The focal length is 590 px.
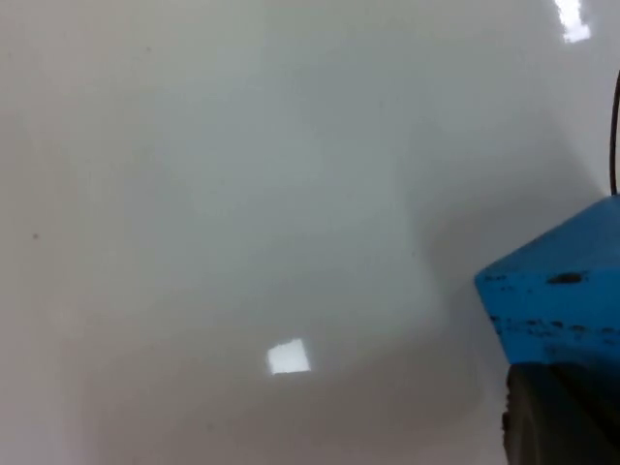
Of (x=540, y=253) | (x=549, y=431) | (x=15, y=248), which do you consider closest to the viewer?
(x=549, y=431)

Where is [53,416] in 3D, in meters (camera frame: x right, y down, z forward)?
(-0.050, 0.033, 0.114)

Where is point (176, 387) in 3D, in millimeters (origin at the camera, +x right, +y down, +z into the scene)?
(-28, 30, 123)

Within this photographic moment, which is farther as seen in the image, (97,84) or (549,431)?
(97,84)

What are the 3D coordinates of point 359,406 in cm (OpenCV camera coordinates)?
(1.1, 3.7, 13.6)

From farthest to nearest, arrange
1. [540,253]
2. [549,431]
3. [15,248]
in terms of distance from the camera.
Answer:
[540,253] > [15,248] > [549,431]

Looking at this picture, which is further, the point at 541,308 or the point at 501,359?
the point at 501,359

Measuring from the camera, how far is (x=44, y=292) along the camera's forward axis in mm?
116

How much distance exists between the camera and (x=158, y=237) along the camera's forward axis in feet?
0.408

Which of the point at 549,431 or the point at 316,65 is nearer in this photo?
the point at 549,431

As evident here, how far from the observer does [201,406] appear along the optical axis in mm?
124

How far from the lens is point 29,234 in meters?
0.116

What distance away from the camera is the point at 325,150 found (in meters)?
0.140

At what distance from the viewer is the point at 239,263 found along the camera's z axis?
0.130 m

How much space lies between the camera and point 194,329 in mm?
125

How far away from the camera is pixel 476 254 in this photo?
15.1cm

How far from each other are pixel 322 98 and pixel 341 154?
0.014 meters

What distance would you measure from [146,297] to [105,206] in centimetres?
2.0

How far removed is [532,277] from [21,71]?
0.364 ft

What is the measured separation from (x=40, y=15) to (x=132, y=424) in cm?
8.4

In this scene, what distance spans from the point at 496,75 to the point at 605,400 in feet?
0.302

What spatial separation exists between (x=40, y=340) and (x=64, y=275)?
13mm

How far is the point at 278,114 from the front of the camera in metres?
0.136
